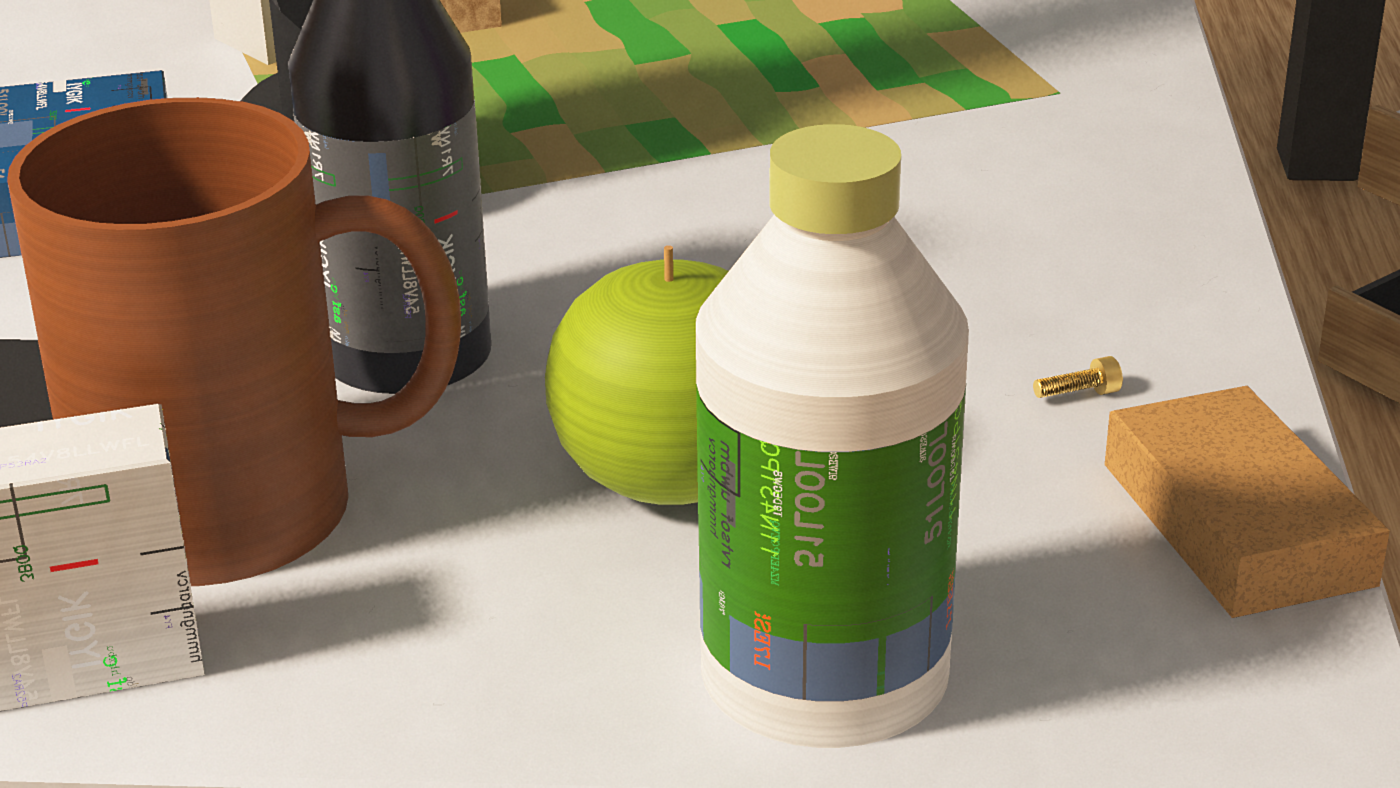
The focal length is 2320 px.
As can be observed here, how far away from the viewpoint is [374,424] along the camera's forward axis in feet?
2.161

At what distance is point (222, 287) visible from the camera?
59.6 centimetres

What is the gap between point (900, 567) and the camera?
55.5 centimetres

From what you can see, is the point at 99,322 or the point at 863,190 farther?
the point at 99,322

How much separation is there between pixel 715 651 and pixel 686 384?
0.266 feet

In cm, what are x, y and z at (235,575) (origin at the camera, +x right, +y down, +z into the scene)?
(-12.9, 5.0, 64.1)

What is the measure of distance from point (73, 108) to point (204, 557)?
0.868ft

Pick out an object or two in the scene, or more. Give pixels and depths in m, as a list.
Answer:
- box (1245, 501): 0.633 m
- bolt (1094, 377): 0.713 m

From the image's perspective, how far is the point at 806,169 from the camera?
521 millimetres

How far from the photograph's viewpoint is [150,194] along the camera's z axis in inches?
25.88

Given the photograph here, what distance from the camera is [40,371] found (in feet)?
2.369

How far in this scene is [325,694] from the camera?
0.600 metres

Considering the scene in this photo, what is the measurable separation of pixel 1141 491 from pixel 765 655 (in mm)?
149

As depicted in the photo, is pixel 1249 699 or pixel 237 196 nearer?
pixel 1249 699

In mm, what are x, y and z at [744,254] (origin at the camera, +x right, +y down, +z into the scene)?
(10, -33, 546)

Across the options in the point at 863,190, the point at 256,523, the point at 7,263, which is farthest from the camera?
the point at 7,263

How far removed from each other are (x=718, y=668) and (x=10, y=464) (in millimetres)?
183

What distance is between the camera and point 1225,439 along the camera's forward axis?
0.659 metres
